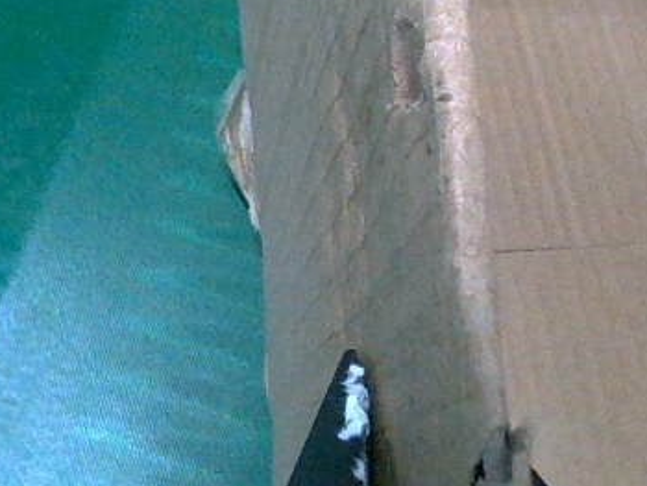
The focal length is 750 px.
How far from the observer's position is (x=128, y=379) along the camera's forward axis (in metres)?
0.278

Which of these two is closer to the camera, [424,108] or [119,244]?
[424,108]

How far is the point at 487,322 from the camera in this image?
6.8cm

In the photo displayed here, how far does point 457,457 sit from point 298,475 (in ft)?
0.050

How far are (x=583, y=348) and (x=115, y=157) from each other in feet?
0.667

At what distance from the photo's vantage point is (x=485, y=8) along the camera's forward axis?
0.317 m

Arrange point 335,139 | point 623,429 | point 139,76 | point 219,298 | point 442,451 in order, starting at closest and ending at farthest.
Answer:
point 442,451 < point 335,139 < point 623,429 < point 219,298 < point 139,76

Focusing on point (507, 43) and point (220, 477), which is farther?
point (507, 43)

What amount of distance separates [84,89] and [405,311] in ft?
0.949

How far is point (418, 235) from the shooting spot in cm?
7.8

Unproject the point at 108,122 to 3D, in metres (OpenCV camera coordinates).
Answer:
(-0.096, -0.054, 0.330)

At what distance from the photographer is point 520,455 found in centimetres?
6.5

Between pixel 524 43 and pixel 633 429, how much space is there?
16.2 cm

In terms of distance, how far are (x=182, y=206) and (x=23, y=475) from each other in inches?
4.66

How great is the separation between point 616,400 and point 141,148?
8.43 inches

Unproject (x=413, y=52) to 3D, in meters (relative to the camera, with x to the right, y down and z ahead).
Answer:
(0.009, -0.020, 0.078)

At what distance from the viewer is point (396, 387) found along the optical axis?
83 millimetres

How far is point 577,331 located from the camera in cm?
26.6

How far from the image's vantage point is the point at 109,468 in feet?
0.862

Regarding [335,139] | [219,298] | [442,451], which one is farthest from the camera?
[219,298]

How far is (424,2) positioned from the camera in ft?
0.251

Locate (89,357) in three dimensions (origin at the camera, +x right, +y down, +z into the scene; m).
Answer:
(-0.087, 0.042, 0.279)

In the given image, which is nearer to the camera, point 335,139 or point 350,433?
point 350,433
